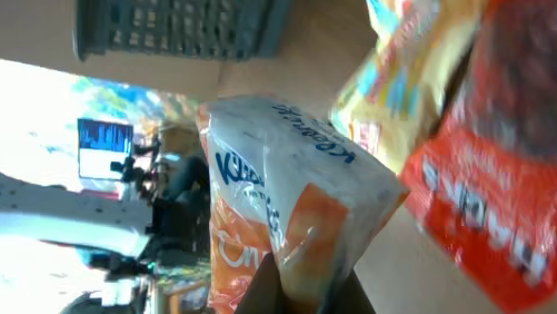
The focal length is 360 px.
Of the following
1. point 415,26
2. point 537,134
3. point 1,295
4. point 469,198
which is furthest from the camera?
point 1,295

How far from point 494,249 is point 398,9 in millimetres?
172

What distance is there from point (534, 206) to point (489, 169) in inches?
1.05

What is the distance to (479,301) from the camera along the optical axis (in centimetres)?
21.3

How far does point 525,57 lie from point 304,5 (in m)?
0.383

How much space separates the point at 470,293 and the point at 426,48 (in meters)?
0.158

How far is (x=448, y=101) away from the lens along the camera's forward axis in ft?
0.746

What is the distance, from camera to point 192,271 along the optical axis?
1.711 feet

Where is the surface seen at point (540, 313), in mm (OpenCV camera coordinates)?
(136, 81, 179)

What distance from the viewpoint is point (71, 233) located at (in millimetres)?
450

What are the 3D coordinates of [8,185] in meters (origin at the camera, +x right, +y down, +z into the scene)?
(-0.308, 0.032, 0.434)

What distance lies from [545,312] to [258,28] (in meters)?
0.514

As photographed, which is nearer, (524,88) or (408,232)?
(524,88)

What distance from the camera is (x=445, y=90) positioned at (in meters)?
0.226

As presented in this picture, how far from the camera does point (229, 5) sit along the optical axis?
0.531 metres

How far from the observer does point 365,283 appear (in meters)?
0.322

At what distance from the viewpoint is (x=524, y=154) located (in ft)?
0.507

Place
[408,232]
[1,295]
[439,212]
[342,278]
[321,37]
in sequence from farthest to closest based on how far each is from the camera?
[1,295] → [321,37] → [408,232] → [439,212] → [342,278]

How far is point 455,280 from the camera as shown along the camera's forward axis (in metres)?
0.230

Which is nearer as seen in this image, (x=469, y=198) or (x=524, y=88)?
(x=524, y=88)

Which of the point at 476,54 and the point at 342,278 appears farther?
the point at 476,54

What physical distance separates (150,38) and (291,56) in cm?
20.5

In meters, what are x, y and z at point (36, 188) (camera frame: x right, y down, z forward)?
(-0.286, 0.037, 0.447)
